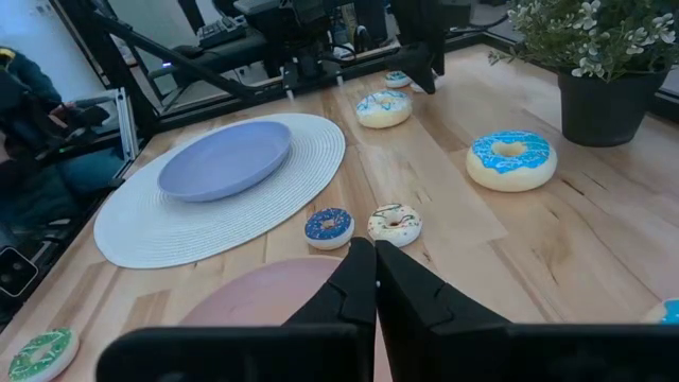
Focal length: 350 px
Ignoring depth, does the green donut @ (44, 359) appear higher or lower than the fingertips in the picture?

In the picture, the green donut @ (44, 359) appears lower than the fingertips.

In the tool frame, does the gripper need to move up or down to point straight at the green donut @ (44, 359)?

For pointing at the green donut @ (44, 359), the required vertical shift in the end effector's frame is down.

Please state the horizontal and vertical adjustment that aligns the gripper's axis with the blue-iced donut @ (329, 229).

To center the blue-iced donut @ (329, 229) on the tool axis, the gripper moves 2.2 centimeters to the left and 9.0 centimeters down.

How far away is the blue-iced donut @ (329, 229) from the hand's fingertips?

That's about 21.7 centimeters.

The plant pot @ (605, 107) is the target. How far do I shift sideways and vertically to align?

Correction is 23.9 centimeters to the right and 1.7 centimeters up.

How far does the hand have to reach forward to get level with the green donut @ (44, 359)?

Estimated 11.5 centimeters.

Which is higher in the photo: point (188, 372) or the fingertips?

In the photo, the fingertips appear higher than point (188, 372).

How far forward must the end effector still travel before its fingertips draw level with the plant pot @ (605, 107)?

23.6 centimeters.

